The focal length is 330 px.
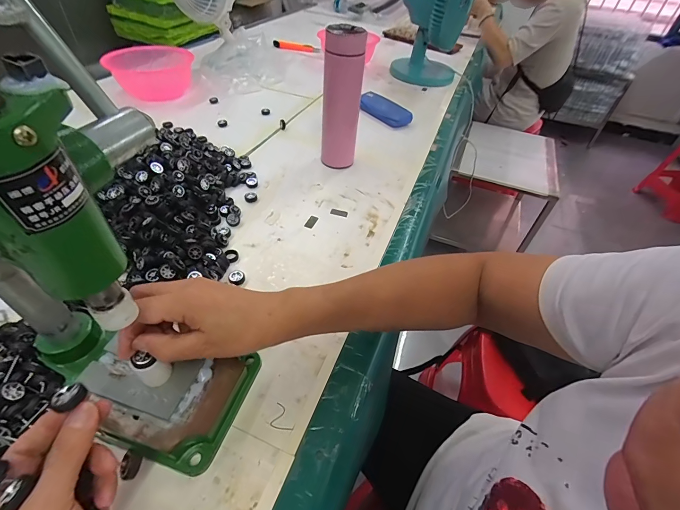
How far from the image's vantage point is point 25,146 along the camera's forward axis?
135mm

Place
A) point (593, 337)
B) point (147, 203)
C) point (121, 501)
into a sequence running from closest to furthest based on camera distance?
point (593, 337) → point (121, 501) → point (147, 203)

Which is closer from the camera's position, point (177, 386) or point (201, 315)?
point (201, 315)

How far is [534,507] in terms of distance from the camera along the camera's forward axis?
0.744 feet

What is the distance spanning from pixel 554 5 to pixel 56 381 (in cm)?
179.7

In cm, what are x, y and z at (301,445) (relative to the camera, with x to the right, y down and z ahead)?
(-3.5, 17.4, 30.5)

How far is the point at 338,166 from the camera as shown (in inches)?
25.03

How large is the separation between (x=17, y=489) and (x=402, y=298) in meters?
0.294

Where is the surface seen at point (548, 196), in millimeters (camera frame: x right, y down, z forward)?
(751, -210, 1195)

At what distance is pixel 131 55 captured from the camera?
772mm

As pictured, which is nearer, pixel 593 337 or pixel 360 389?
pixel 593 337

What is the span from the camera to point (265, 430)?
1.019 feet

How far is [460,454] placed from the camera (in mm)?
413

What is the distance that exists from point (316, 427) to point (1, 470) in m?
0.217

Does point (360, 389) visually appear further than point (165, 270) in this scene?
No

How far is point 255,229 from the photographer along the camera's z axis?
0.498 meters

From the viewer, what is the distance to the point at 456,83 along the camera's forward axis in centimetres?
100.2

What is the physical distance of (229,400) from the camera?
30.8 cm

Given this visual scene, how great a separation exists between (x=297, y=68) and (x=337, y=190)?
23.56 inches

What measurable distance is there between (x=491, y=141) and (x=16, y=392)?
5.242 ft

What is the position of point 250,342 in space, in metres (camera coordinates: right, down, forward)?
(-0.074, 0.073, 0.276)

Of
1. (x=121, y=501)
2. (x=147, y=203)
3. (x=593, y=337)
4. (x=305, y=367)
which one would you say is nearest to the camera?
(x=593, y=337)

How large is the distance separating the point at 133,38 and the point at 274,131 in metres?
1.860
